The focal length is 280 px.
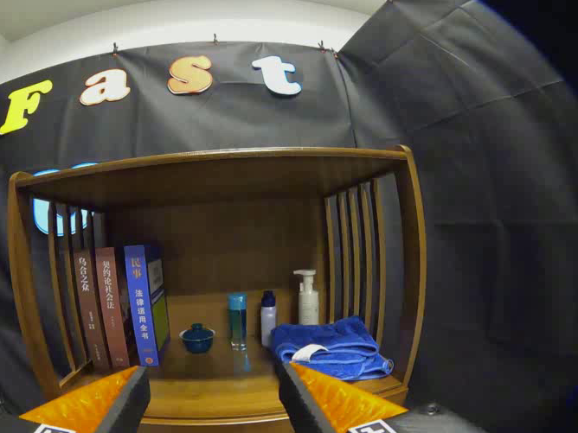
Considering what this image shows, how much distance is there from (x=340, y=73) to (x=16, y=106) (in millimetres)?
1707

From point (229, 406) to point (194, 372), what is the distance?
0.489 feet

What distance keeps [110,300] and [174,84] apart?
42.96 inches

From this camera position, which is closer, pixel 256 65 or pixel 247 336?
pixel 247 336

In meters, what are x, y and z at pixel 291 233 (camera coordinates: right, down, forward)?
(0.006, 0.050, 0.726)

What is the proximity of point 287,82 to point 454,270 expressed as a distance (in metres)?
1.12

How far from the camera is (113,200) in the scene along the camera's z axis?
1.596 ft

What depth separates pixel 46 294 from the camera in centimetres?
73.2

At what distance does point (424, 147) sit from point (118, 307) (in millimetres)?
1122

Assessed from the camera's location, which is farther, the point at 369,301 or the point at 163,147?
the point at 163,147

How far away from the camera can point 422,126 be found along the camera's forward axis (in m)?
0.97

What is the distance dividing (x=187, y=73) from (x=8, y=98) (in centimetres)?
105.8

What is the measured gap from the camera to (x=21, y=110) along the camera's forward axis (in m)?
0.86

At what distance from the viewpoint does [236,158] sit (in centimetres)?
36.0

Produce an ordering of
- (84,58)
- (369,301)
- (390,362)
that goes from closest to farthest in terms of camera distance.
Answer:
(390,362) < (369,301) < (84,58)

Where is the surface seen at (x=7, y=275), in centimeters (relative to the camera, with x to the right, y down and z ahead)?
(-114.9, 24.5, 71.5)

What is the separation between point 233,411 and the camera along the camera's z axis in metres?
0.30

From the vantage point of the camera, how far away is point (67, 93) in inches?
36.96

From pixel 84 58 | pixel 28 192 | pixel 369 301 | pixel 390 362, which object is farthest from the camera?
pixel 84 58

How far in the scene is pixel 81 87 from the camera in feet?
3.16

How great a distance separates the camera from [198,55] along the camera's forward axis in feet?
3.70

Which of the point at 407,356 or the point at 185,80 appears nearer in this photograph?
the point at 407,356

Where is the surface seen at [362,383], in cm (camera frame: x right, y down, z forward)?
(13.9, 28.9, 36.7)
